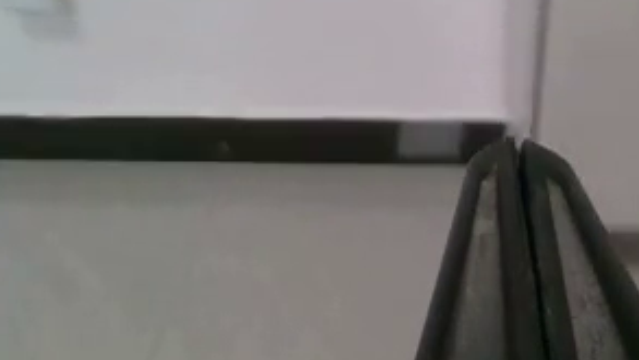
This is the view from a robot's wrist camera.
The distance from the camera to point x=616, y=164 is 517 millimetres.
From the lens, point x=603, y=81 is about 475 millimetres away.
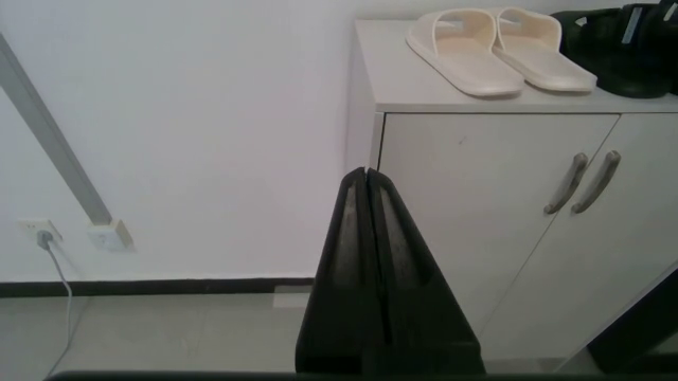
The distance from the camera to point x=144, y=270 is 763 millimetres.
From the lens, the cabinet @ x=478, y=212 is about 377 millimetres away.
